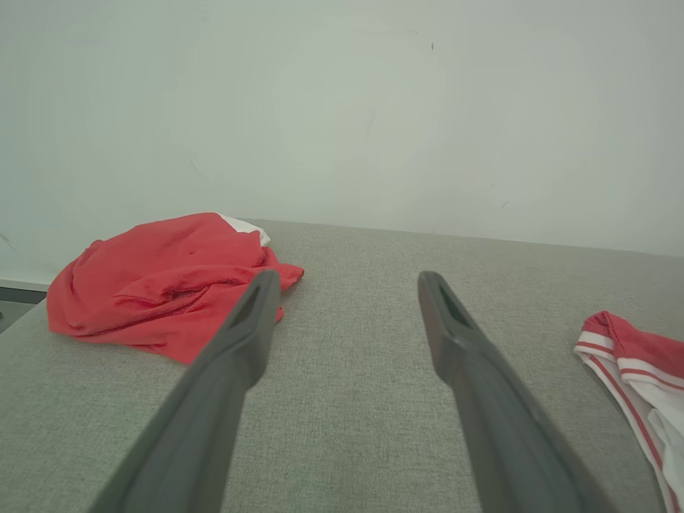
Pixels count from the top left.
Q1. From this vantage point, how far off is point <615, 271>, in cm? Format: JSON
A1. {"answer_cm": 40.9}

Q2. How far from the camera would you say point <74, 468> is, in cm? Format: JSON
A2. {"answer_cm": 17.7}

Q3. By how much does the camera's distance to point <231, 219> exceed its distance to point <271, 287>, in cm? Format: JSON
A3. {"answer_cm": 31.3}

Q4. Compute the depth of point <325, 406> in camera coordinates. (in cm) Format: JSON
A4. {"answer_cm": 21.8}

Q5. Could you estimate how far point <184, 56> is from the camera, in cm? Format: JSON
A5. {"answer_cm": 55.5}

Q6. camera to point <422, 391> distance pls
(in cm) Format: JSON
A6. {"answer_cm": 23.1}

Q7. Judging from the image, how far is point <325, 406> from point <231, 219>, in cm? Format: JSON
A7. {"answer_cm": 26.9}

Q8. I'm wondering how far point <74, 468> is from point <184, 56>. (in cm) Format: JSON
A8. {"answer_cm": 59.5}

